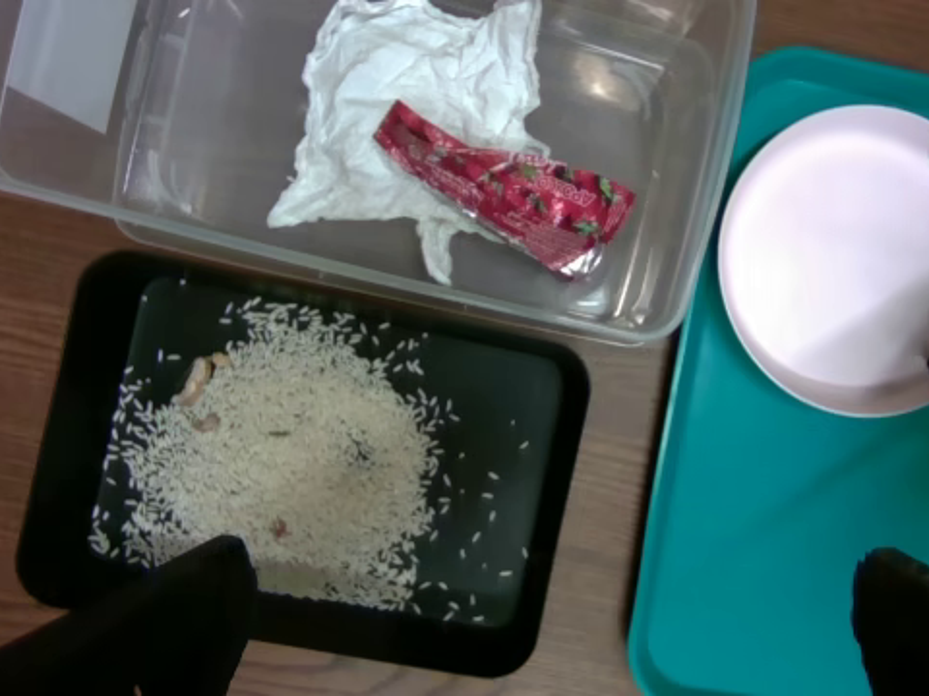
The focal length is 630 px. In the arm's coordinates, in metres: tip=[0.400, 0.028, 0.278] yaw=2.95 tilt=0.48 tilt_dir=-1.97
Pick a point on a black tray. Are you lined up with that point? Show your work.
Black tray: at (513, 379)
Spot straight below the gripper: (505, 412)
Error right in the image ≈ 0.004 m
Error up in the image ≈ 0.019 m
Image right, in the arm's axes = (cos(yaw), sin(yaw)) = (cos(2.95), sin(2.95)) = (-0.982, 0.190)
Image up, in the arm's axes = (-sin(yaw), cos(yaw)) = (-0.190, -0.982)
Move = error right × image right + error up × image up = 0.004 × (-0.982, 0.190) + 0.019 × (-0.190, -0.982) = (-0.008, -0.018) m
New position = tip + move = (0.400, 0.028) + (-0.008, -0.018) = (0.392, 0.010) m
Distance to move = √((-0.008)² + (-0.018)²) = 0.01970 m
Lined up (within 0.02 m)? 0.01970 < 0.02, so yes
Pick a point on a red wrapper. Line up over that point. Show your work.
Red wrapper: at (558, 209)
Spot straight below the gripper: (505, 412)
Error right in the image ≈ 0.026 m
Error up in the image ≈ 0.112 m
Image right, in the arm's axes = (cos(yaw), sin(yaw)) = (cos(2.95), sin(2.95)) = (-0.982, 0.190)
Image up, in the arm's axes = (-sin(yaw), cos(yaw)) = (-0.190, -0.982)
Move = error right × image right + error up × image up = 0.026 × (-0.982, 0.190) + 0.112 × (-0.190, -0.982) = (-0.047, -0.105) m
New position = tip + move = (0.400, 0.028) + (-0.047, -0.105) = (0.353, -0.077) m
Distance to move = √((-0.047)² + (-0.105)²) = 0.115 m
Lined up before moving (within 0.02 m)? 0.115 ≥ 0.02, so no
